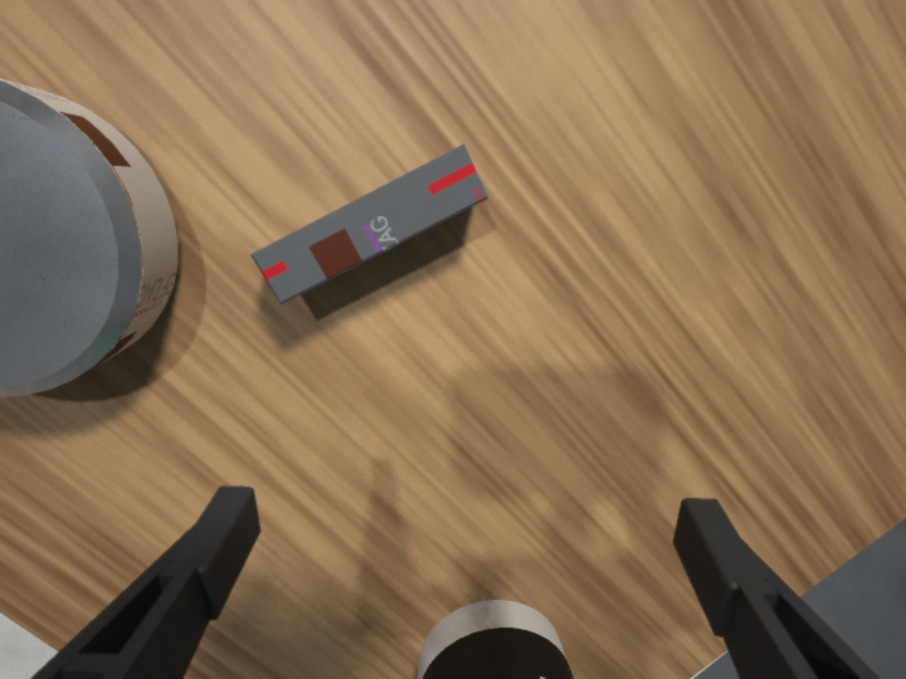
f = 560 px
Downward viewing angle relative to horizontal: 74 deg
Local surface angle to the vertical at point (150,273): 0 deg
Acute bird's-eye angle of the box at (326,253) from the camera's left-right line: 26 deg
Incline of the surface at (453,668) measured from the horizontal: 90 deg
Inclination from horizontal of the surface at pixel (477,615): 90 deg
